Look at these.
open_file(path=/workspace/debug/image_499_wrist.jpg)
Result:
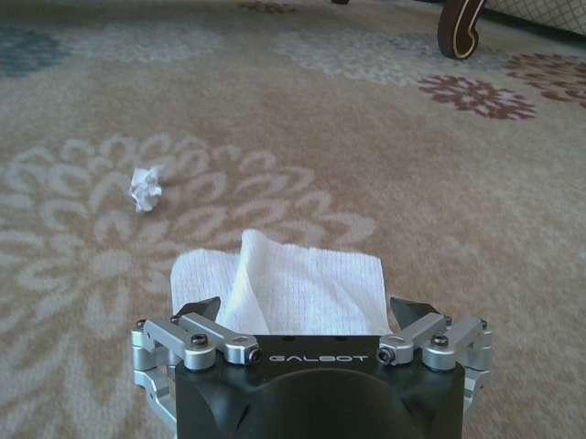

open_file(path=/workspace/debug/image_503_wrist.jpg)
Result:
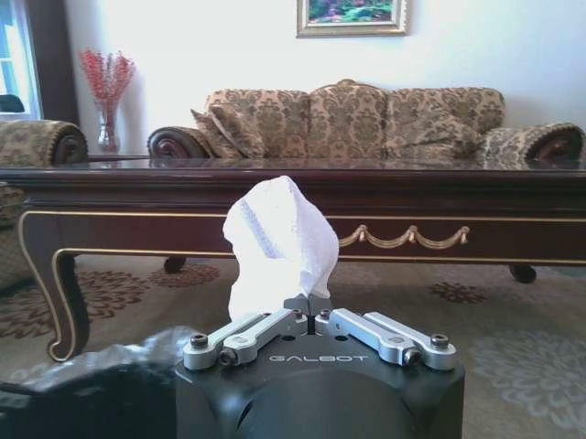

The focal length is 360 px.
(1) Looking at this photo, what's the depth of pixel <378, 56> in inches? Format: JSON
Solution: {"value_in": 103.1}
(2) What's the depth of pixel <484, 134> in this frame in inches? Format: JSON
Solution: {"value_in": 90.0}
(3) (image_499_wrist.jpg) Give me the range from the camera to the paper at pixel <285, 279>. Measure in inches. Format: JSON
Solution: {"value_in": 10.5}
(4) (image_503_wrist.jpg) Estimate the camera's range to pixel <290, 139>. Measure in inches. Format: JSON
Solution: {"value_in": 96.8}
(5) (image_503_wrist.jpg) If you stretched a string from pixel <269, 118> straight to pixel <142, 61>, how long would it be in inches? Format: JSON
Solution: {"value_in": 47.2}
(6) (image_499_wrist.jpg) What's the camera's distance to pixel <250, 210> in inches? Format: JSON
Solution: {"value_in": 13.5}
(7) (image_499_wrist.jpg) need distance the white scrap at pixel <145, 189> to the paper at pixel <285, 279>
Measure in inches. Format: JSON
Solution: {"value_in": 6.1}
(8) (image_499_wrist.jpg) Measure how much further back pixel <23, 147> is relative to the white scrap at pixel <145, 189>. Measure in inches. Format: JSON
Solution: {"value_in": 2.9}
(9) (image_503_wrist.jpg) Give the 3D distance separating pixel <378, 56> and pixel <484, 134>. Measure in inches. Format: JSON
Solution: {"value_in": 37.4}
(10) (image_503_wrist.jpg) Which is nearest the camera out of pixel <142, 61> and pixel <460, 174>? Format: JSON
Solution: {"value": "pixel <460, 174>"}
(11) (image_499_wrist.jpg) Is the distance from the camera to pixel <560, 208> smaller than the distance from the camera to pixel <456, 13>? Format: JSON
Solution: {"value": true}
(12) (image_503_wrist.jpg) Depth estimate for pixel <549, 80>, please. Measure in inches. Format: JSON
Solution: {"value_in": 99.3}
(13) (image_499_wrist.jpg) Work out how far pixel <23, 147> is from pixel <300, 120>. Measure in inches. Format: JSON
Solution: {"value_in": 13.3}
